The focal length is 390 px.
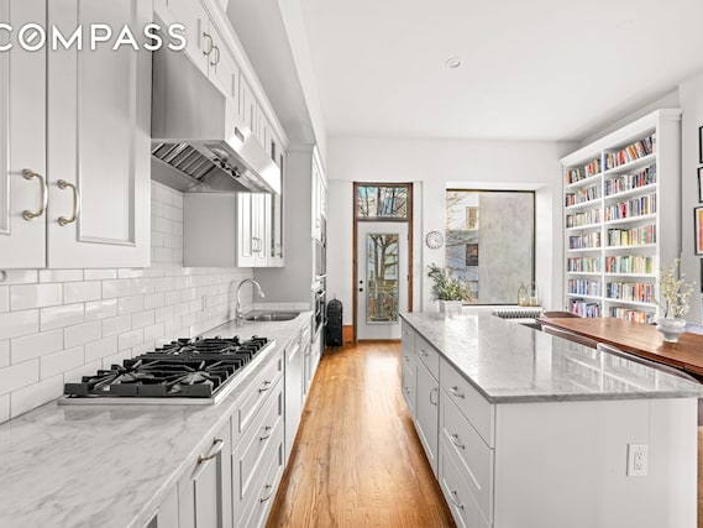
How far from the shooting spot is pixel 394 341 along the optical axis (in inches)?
246

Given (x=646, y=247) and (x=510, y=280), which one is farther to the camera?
(x=510, y=280)

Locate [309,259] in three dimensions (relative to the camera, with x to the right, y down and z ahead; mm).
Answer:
(-427, -52, 4029)

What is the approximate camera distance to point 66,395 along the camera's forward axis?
1.23 meters

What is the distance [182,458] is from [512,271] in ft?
21.7

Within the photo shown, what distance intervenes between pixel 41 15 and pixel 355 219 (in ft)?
18.3

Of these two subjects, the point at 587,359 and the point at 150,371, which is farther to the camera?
the point at 587,359

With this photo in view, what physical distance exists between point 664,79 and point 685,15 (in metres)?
1.27

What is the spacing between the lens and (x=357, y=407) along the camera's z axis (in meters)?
3.43

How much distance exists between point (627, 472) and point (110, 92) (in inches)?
78.0

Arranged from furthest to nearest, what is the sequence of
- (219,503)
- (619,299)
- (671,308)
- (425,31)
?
(619,299)
(671,308)
(425,31)
(219,503)

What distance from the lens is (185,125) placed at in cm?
123

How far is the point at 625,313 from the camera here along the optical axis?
5.09m

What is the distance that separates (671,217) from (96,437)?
18.1 ft

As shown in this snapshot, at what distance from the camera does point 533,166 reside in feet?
20.7

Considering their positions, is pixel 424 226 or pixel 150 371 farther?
pixel 424 226

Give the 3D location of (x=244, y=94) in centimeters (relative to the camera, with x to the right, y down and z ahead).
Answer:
(-63, -100, 233)

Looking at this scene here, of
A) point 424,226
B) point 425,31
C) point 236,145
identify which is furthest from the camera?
point 424,226

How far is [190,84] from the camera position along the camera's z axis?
1213 mm

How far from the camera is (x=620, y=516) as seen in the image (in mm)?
1350

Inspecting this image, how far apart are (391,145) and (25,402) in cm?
575

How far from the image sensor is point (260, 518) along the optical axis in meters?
1.62

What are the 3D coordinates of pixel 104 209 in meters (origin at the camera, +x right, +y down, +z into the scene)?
(-0.59, -0.13, 0.96)
